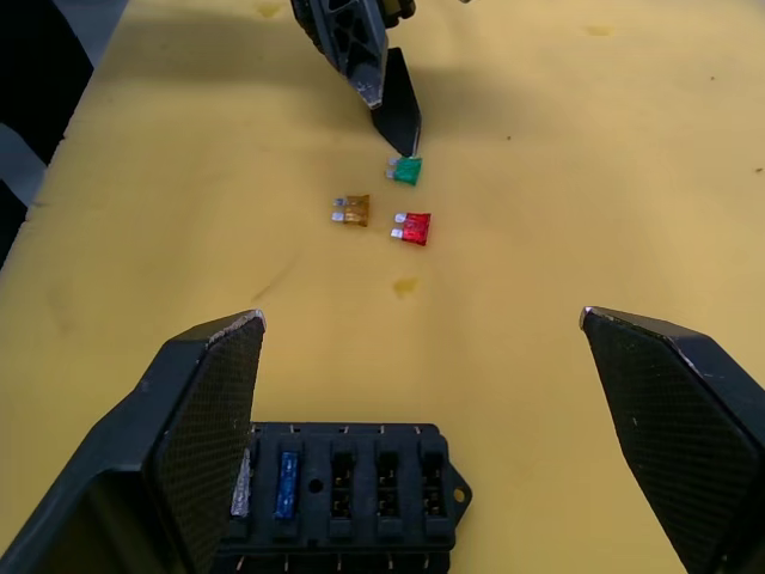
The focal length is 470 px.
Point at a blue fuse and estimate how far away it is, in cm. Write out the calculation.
Pixel: (287, 483)
Edges: (283, 519), (290, 452)
Apparent size = sqrt((290 - 283)**2 + (519 - 452)**2) = 67 px
Actual size ~ 2.1 cm
Distance from the camera = focal length * actual size / apparent size = 470 * 2.1 / 67 = 14.7 cm
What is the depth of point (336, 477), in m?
0.16
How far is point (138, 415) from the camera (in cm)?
6.2
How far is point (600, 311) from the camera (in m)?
0.10
